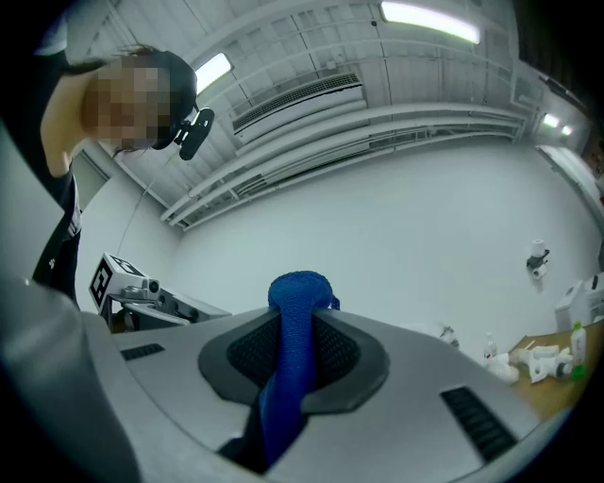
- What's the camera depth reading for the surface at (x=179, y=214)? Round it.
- About 1.8 m.
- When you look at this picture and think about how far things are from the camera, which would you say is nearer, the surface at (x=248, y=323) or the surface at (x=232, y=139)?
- The surface at (x=248, y=323) is in front.
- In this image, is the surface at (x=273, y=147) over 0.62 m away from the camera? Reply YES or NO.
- YES
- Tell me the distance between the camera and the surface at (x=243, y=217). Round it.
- It's about 1.6 m away.
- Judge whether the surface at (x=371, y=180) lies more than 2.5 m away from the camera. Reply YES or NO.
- NO
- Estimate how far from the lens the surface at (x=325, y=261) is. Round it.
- It's 1.0 m away.
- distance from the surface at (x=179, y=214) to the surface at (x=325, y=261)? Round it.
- I get 2.3 m.
